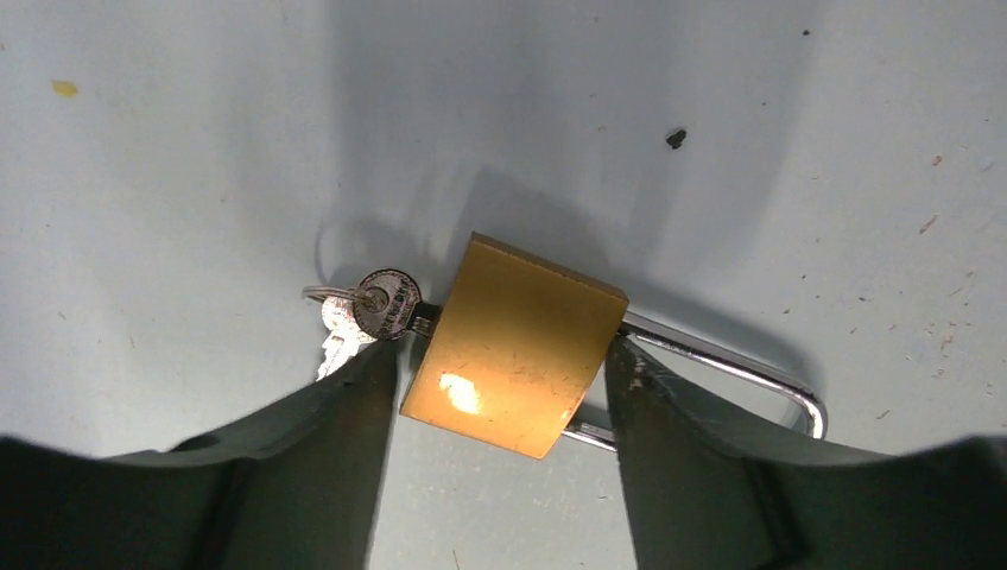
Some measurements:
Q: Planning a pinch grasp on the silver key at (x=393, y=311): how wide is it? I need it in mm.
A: My estimate is 23mm.
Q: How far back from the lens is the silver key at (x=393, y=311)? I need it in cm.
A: I'd estimate 14.5cm.
